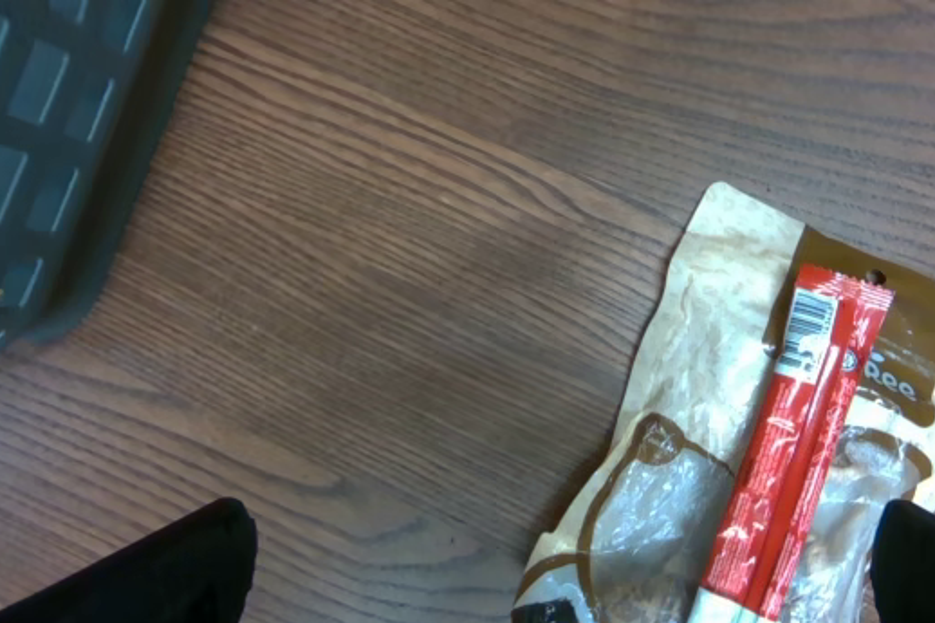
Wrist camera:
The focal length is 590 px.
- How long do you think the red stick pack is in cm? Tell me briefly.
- About 12.5 cm, I think.
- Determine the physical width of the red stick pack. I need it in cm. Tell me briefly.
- Best guess: 2.8 cm.
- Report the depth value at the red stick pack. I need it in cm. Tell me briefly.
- Looks like 21.4 cm.
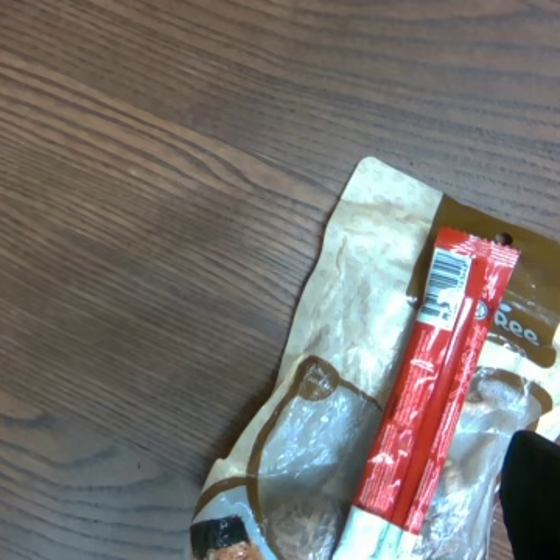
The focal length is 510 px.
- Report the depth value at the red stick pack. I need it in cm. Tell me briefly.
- Looks like 21.4 cm.
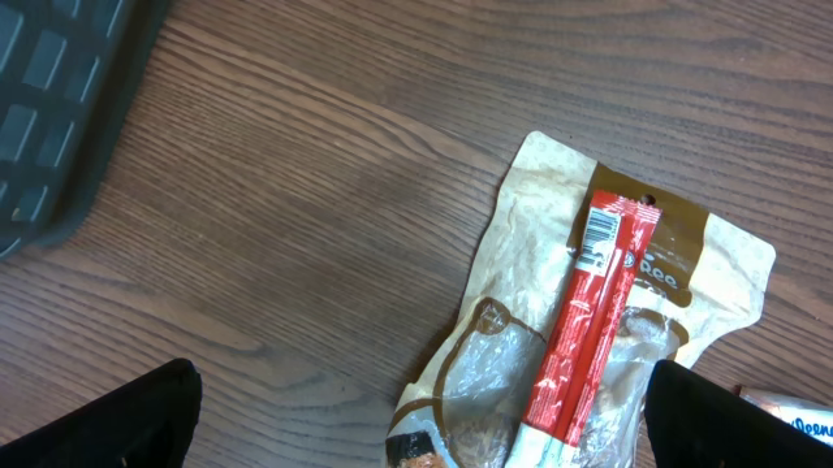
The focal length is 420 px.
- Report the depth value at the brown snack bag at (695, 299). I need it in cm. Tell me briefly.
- Looks like 22.4 cm.
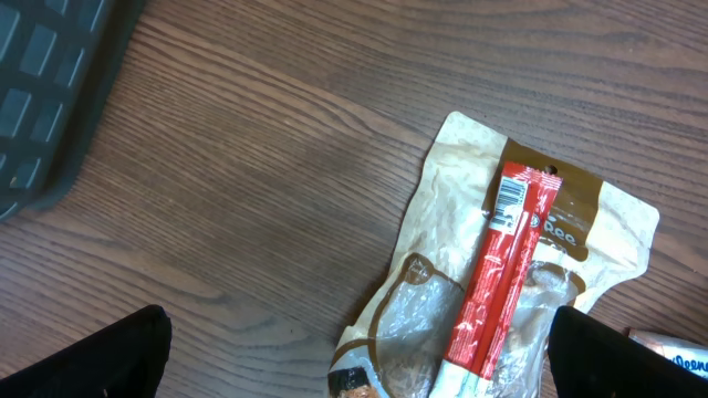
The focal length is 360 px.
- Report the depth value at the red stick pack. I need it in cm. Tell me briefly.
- Looks like 21.4 cm.
